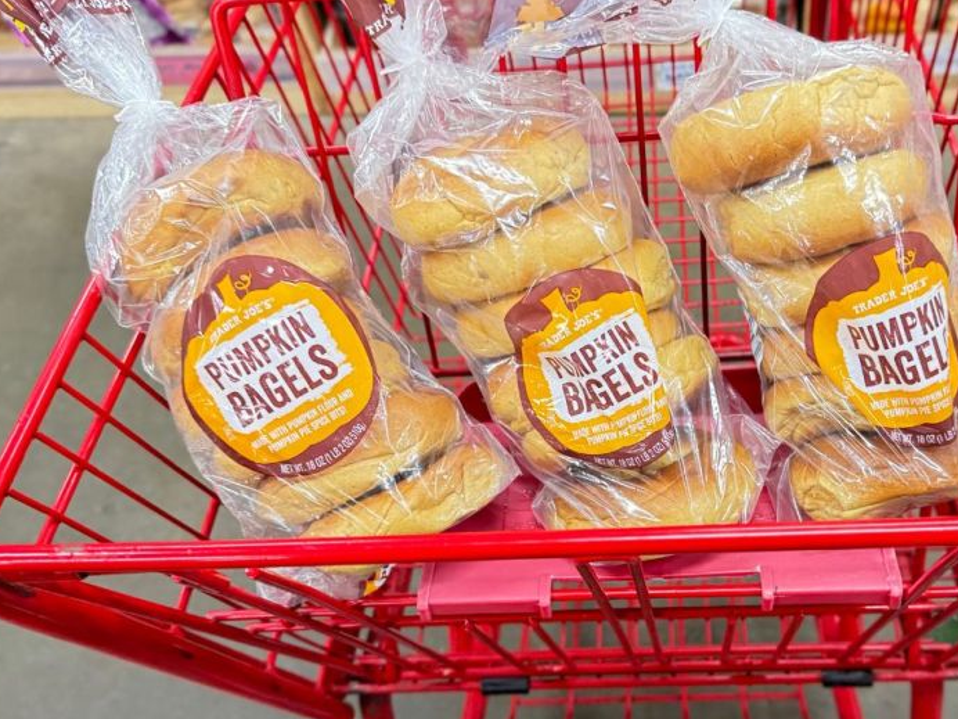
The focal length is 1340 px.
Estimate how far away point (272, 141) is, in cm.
60.6
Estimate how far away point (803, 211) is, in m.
0.56
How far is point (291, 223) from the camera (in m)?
0.59
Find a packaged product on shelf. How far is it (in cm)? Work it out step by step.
Location: (842, 269)
Edges: (755, 15), (921, 506)
Size in the image = √((921 - 755)² + (506 - 15)²) = 518 px
Actual size ≈ 21.9 cm
Distance from the camera = focal length × actual size / size in the image = 1340 × 21.9 / 518 = 56.7 cm
